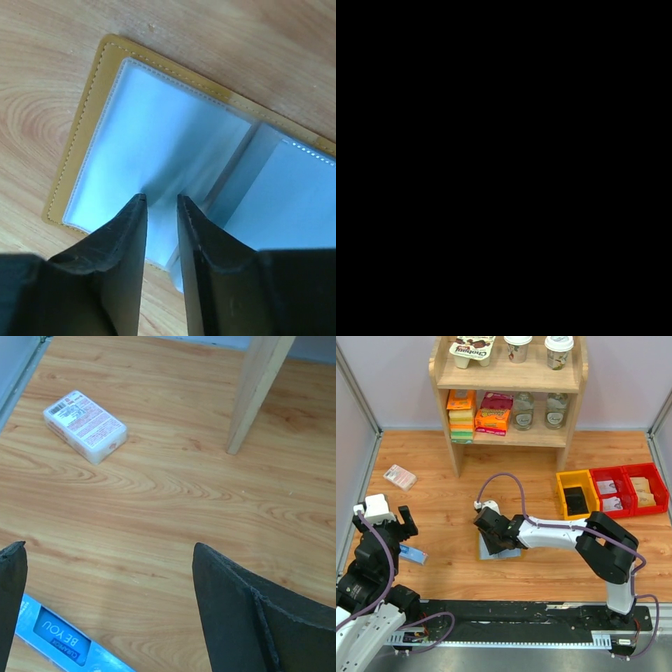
Out of the blue bar near (76, 647) and point (206, 442), which one is the farther away?

Point (206, 442)

Tell me which of point (84, 568) and point (222, 451) sits nearer to the lens.

Point (84, 568)

Where along the depth axis is point (1, 341), counting from the camera?

0.524 meters

Estimate the camera's range to point (289, 585).

0.415 meters

Which is closest to the camera between point (182, 436) and point (201, 599)?

Point (201, 599)

What is the distance between the blue bar near (76, 647) and point (182, 436), measured point to point?

0.328 meters

